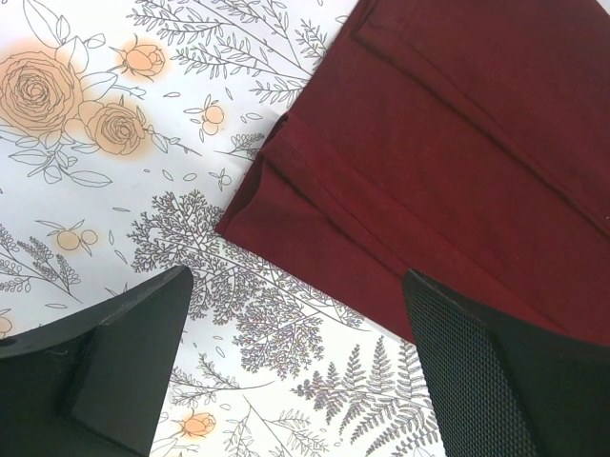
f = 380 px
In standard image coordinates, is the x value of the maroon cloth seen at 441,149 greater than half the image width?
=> Yes
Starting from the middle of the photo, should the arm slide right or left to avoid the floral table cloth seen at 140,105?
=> Right
